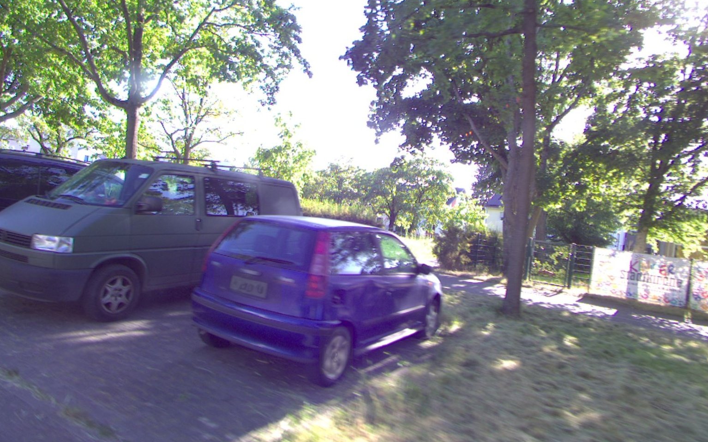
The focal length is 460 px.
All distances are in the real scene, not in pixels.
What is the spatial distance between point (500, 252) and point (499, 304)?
12.6 m

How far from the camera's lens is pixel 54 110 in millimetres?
25816

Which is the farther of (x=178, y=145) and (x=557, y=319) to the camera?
(x=178, y=145)

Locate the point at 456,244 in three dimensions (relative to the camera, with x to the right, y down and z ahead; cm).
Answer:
(364, 81, 1628)

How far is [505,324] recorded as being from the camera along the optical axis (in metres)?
7.22

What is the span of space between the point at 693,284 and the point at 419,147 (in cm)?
1125

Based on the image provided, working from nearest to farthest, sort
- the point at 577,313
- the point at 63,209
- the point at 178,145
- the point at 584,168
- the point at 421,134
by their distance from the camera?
the point at 63,209 < the point at 577,313 < the point at 584,168 < the point at 421,134 < the point at 178,145

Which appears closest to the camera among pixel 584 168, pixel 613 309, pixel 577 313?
pixel 577 313

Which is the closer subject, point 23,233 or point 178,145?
point 23,233

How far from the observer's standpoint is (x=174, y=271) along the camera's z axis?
19.1 ft

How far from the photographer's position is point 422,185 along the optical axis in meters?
59.2

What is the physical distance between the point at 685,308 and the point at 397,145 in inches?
515

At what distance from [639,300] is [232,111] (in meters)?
20.5

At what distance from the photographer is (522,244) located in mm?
8158

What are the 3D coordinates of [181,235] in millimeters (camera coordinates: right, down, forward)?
(-2230, 186, 5833)

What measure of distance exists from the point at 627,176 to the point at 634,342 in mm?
10555

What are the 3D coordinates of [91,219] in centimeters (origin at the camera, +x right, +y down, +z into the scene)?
(-285, -2, 486)

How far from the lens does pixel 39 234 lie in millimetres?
4688

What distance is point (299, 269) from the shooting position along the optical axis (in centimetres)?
392

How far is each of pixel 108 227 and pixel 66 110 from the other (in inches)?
885

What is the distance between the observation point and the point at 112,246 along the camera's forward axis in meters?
5.03

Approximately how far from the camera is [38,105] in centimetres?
2522

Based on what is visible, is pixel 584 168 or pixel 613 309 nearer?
pixel 613 309
